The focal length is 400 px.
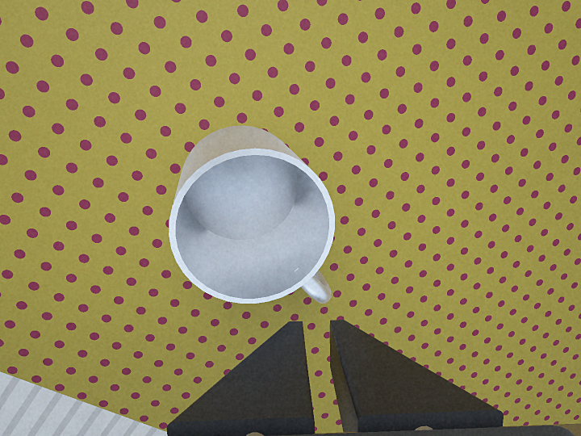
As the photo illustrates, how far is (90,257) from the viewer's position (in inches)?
10.65

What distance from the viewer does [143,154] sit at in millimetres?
255

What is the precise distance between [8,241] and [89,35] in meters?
0.138

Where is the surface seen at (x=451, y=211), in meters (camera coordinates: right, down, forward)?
(0.125, -0.005, 0.312)

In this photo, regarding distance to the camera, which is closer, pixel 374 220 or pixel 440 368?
pixel 374 220

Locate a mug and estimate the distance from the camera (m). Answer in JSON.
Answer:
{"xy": [251, 219], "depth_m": 0.279}

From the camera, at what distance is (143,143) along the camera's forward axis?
252mm

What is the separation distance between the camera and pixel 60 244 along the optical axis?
0.264 m

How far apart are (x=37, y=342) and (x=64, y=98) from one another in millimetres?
171

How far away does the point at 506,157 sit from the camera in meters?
0.305

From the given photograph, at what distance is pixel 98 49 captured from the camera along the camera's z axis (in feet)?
0.756

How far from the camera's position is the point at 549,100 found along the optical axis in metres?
0.295

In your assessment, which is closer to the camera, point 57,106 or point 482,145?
point 57,106

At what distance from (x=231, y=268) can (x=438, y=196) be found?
168 mm

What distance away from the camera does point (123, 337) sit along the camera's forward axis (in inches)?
11.63

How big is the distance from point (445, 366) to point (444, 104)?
233 mm

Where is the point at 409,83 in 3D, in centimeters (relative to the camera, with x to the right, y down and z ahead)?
(8.0, -9.1, 27.1)

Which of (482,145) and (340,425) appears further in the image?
(340,425)
